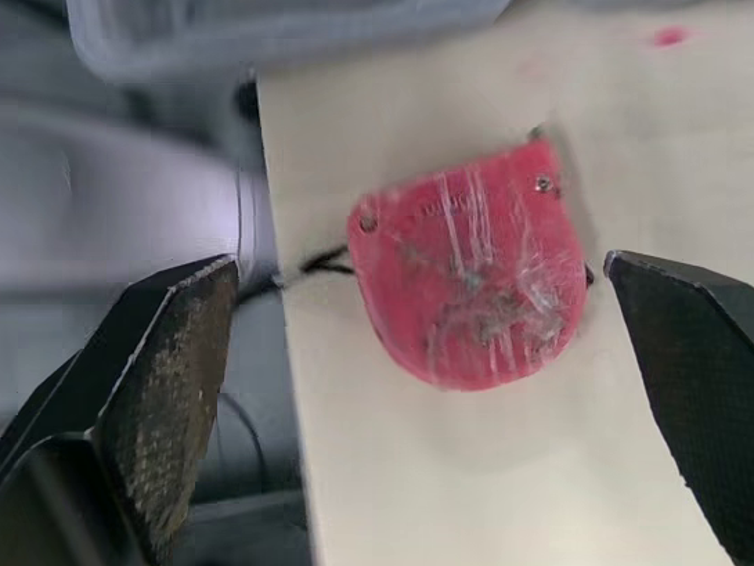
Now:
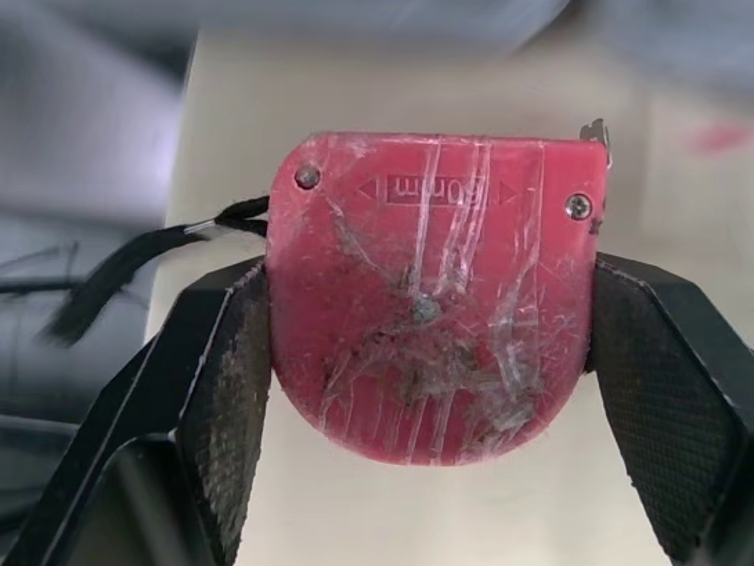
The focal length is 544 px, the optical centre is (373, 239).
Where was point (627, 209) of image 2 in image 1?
[619, 112]
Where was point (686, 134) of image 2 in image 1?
[644, 43]
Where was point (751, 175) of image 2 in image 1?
[703, 57]
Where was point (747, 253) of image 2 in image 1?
[722, 117]
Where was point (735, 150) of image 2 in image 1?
[684, 42]
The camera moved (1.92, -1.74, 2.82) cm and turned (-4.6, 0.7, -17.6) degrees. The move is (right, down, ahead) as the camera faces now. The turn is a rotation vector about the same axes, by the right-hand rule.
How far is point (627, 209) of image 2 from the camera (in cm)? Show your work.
Match in image 1: (619, 112)
Lens distortion: small
Without the rotation = (619, 112) rotated by (4.6, -0.7, 17.6) degrees = (649, 148)
Parallax in y = 148 - 209 = -61 px
Pixels from centre = 148 - 239 = -91 px
Depth = (focal length * move down - pixels from centre * move ahead) / parallax = (544 * (-1.74) - (-91) * 2.82) / (-61) = (-946.56 - (-256.62)) / (-61) = -689.94 / (-61) = 11.3 cm
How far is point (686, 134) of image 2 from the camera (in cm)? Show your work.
Match in image 1: (644, 43)
Lens distortion: small
Without the rotation = (644, 43) rotated by (4.6, -0.7, 17.6) degrees = (697, 88)
Parallax in y = 88 - 134 = -46 px
Pixels from centre = 88 - 239 = -151 px
Depth = (focal length * move down - pixels from centre * move ahead) / parallax = (544 * (-1.74) - (-151) * 2.82) / (-46) = (-946.56 - (-425.82)) / (-46) = -520.74 / (-46) = 11.3 cm
